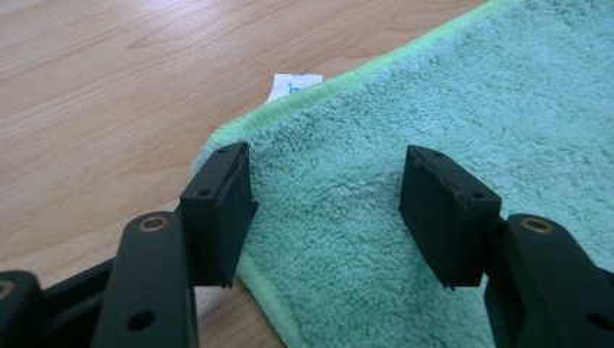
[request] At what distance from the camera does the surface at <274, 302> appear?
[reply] 8.5 centimeters
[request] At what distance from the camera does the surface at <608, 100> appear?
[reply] 12.3 centimeters
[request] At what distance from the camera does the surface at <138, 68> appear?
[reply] 12.8 centimeters
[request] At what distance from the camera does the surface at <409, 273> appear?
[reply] 8.9 centimeters
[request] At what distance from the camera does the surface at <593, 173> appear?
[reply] 10.6 centimeters
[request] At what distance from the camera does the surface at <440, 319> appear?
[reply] 8.5 centimeters
